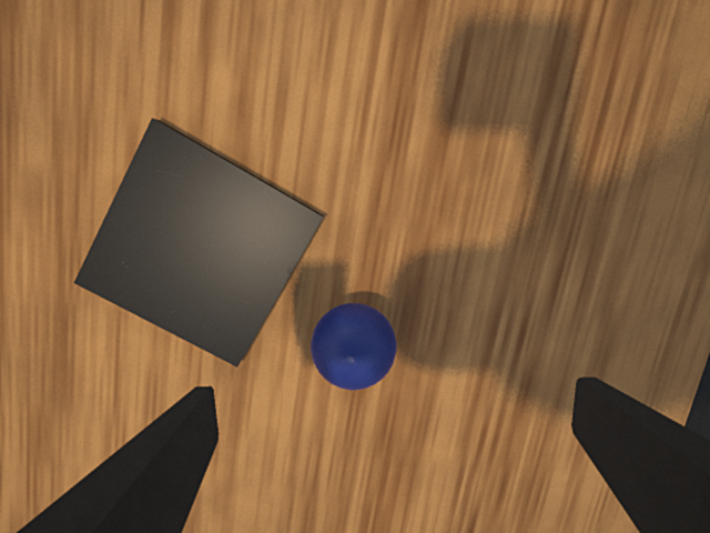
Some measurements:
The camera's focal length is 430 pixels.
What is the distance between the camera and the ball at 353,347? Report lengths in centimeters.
17.1 cm
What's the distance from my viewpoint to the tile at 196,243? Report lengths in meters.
0.190 m
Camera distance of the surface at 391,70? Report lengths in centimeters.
18.5 cm
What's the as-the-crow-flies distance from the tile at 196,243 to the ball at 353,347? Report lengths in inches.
3.3 in
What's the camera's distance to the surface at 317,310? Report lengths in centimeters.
20.6 cm
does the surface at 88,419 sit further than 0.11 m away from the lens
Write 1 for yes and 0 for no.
1
